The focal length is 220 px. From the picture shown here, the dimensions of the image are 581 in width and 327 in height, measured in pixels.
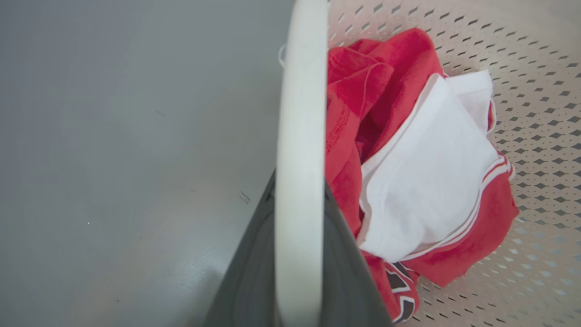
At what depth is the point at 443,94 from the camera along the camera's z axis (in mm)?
130

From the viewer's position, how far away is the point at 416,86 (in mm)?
125

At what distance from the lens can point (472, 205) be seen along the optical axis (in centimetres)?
16.4

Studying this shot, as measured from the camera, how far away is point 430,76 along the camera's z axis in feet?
0.42

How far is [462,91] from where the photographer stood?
169 mm

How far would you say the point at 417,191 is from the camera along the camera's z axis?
142mm

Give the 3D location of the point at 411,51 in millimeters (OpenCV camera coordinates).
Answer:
(74, -63, 130)

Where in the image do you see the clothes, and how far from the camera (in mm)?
(421, 173), 142 mm

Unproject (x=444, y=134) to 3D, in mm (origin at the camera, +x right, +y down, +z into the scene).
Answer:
(102, -14, 143)

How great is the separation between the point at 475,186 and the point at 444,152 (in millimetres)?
47

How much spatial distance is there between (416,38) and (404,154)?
0.229 ft

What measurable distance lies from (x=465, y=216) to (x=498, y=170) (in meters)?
0.05

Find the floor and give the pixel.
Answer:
(114, 159)

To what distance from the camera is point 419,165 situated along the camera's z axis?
141mm

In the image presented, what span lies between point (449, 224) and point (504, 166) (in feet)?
0.26

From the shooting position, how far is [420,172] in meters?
0.14
